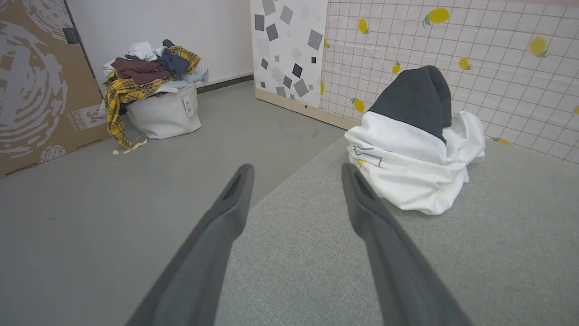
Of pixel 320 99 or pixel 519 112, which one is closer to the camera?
pixel 519 112

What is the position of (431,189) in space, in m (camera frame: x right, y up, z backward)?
(0.183, -0.045, -0.278)

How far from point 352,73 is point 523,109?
26.00 inches

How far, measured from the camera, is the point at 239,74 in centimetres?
192.5

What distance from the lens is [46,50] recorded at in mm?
919

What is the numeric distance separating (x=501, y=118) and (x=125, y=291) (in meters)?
1.343

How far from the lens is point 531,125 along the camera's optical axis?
0.731 metres

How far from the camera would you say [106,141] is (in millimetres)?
1251

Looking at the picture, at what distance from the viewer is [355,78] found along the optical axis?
109.1cm

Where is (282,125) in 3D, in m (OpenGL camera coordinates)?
(-0.031, 0.179, -1.354)

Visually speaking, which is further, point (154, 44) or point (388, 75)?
point (154, 44)

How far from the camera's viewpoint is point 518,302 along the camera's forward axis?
0.189m

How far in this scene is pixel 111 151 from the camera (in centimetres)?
116.6

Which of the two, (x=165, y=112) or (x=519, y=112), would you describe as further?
(x=165, y=112)

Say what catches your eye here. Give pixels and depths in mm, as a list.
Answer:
- garment [416,149]: 282 mm
- white laundry bag [160,113]: 1127 mm
- cardboard panel [41,81]: 954 mm

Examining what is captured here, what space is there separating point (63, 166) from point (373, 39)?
1600mm

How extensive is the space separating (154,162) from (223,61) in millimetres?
1056

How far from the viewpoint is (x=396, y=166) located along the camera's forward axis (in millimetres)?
291
